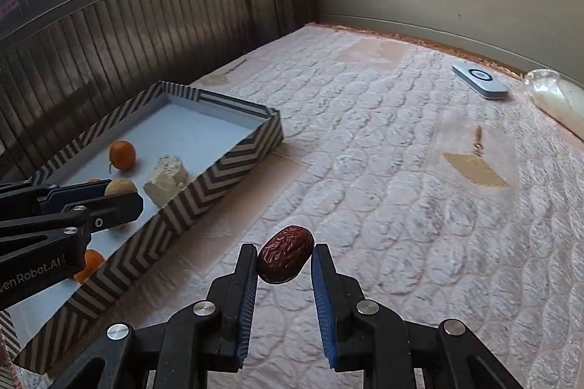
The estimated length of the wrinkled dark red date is 1.1 inches.
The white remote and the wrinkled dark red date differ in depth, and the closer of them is the wrinkled dark red date.
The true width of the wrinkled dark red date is 0.7 inches.
